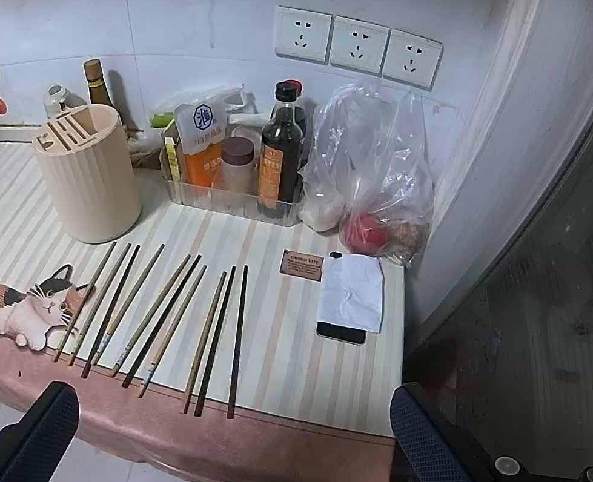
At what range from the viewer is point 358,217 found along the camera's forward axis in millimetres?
594

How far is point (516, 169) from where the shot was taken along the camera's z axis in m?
0.470

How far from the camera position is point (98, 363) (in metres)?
0.442

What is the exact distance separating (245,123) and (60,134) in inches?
12.06

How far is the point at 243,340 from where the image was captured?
1.657ft

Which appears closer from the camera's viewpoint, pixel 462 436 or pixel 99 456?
pixel 462 436

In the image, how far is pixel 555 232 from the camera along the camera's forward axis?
0.482m

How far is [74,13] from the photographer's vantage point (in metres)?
0.497

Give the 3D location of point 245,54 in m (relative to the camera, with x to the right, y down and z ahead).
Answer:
(-0.074, -0.311, 0.561)

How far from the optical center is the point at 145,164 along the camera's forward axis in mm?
692

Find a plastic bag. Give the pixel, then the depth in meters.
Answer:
(377, 182), 0.578 meters

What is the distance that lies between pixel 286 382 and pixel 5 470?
44.7cm

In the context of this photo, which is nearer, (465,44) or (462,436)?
(462,436)

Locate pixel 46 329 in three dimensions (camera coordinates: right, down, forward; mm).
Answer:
(-370, 126, 454)

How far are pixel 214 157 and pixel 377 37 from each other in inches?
13.13

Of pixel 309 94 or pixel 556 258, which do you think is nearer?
pixel 556 258

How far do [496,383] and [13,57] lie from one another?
3.775ft

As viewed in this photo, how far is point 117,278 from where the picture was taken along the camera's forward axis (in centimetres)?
53.1
